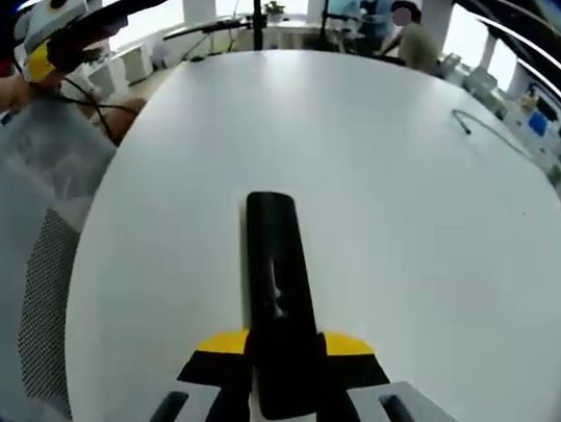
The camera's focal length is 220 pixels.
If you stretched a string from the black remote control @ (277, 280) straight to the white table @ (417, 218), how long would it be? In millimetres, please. 147 millimetres
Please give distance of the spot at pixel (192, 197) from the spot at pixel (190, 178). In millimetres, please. 26 millimetres
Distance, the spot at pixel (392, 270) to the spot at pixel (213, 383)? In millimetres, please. 141 millimetres
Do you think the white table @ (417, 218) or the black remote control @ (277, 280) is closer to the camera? the black remote control
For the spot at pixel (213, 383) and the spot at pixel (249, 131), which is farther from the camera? the spot at pixel (249, 131)
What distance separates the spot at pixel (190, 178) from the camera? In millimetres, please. 200 millimetres
